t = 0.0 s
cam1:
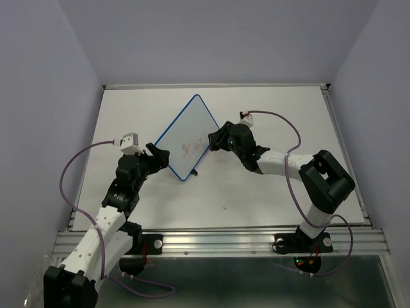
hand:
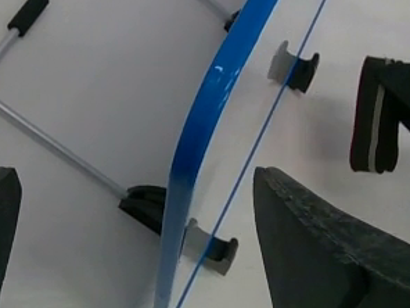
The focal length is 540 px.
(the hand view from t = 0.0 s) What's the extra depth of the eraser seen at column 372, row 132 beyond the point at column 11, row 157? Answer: around 66 mm
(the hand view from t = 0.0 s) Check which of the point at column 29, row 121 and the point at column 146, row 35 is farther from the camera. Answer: the point at column 146, row 35
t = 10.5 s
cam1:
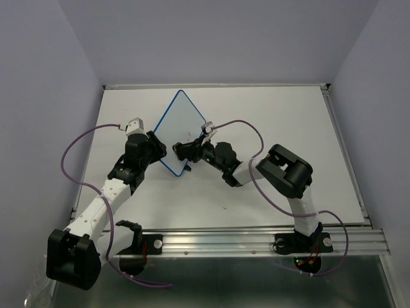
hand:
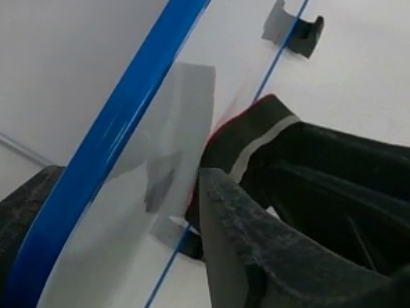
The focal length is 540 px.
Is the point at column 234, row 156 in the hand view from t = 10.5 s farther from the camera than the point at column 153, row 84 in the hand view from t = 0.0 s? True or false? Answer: false
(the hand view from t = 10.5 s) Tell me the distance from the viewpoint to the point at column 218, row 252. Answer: around 115 mm
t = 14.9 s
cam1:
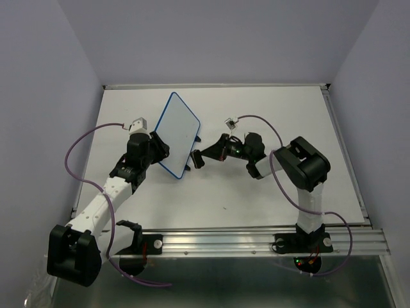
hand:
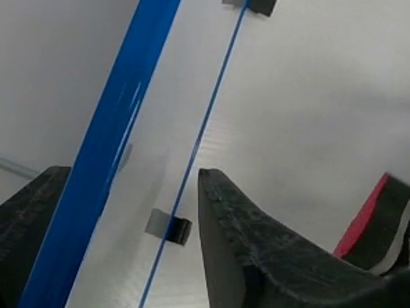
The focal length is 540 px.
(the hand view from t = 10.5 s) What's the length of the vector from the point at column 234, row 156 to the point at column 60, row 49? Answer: around 131 mm
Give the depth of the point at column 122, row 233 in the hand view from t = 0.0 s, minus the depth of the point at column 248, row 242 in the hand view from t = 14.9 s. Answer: 200 mm
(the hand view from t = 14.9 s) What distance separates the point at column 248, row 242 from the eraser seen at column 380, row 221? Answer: around 161 mm
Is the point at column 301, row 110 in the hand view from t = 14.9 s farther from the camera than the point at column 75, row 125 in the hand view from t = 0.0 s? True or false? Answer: true
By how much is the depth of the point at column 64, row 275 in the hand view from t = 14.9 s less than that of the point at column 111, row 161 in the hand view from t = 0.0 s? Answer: 212 mm
